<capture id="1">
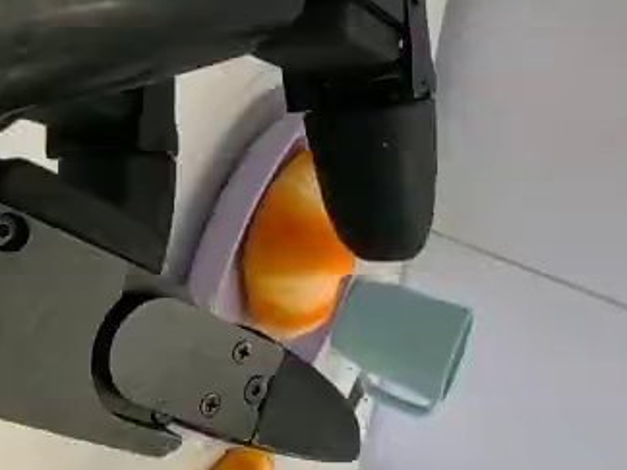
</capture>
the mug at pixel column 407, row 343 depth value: 0.593 m
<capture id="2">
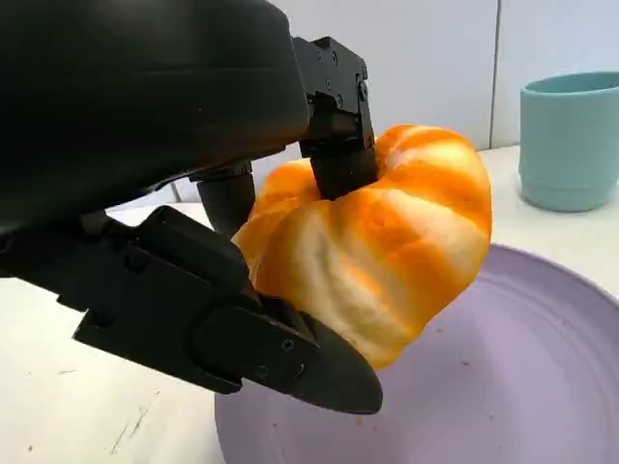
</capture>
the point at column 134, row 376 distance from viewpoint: 0.241 m
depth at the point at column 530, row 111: 0.294 m
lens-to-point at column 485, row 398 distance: 0.179 m
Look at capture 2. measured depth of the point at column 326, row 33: 0.396 m
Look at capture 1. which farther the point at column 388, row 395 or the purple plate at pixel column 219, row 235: the point at column 388, row 395
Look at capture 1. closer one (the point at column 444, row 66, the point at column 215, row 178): the point at column 215, row 178
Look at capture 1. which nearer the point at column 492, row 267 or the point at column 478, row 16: the point at column 478, row 16
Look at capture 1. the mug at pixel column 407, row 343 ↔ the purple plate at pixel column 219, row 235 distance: 0.299 m
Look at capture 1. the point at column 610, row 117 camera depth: 0.603 m
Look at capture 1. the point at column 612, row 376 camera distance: 0.711 m
